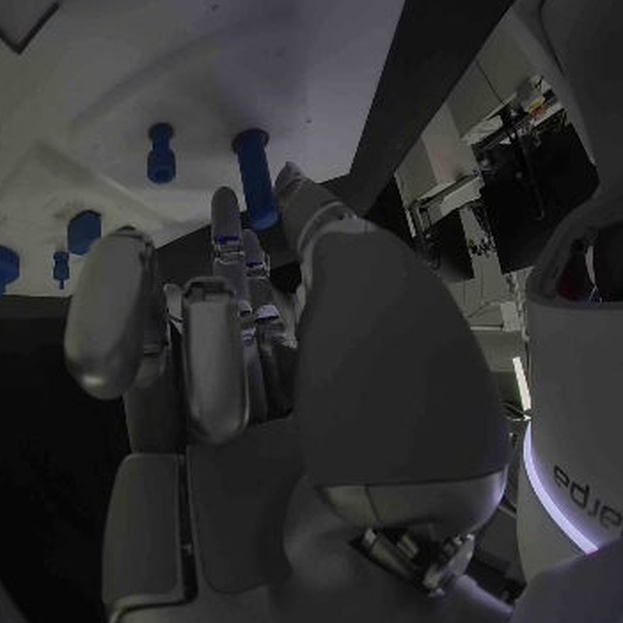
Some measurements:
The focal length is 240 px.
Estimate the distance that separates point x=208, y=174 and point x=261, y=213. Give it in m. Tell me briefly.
It's about 0.056 metres.

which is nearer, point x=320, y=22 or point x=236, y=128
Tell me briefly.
Point x=320, y=22 is nearer.

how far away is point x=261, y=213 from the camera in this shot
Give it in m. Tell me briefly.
Roughly 0.114 metres.

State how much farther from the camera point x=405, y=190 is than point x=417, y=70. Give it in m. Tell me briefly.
Around 1.319 metres deeper.

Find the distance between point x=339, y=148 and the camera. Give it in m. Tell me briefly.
0.174 metres or so.

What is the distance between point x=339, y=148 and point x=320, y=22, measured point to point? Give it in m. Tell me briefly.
Looks like 0.109 metres.

